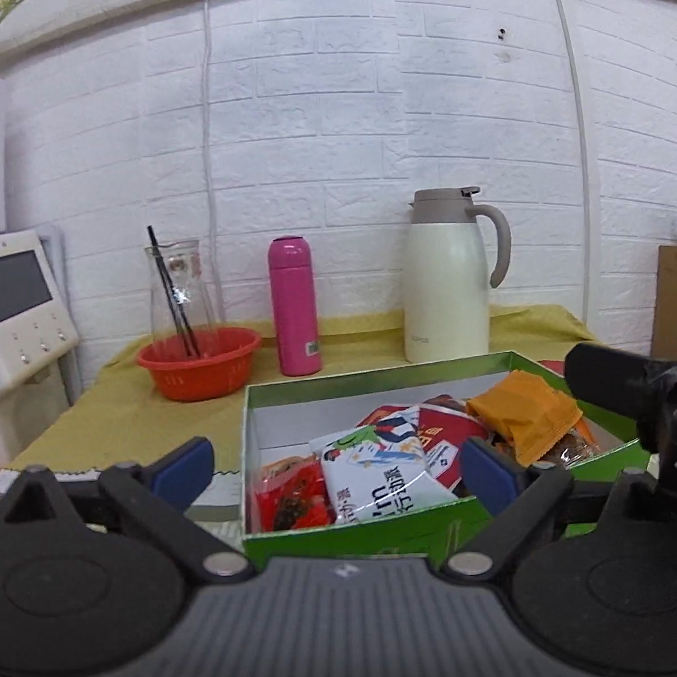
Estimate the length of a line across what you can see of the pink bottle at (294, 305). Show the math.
Physical size ≈ 6.3 cm
Edges: (272, 308), (316, 303)
Size in pixels = √((316 − 272)² + (308 − 303)²) = 44 px
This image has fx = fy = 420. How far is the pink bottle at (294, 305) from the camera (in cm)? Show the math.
Depth = focal length × physical size ÷ size in pixels = 420 × 6.3 ÷ 44 = 60.1 cm
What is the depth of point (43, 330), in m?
0.53
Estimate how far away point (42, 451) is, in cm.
37.9
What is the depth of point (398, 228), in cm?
65.7
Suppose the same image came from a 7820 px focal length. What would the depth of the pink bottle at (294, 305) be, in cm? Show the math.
Depth = focal length × physical size ÷ size in pixels = 7820 × 6.3 ÷ 44 = 1119.7 cm
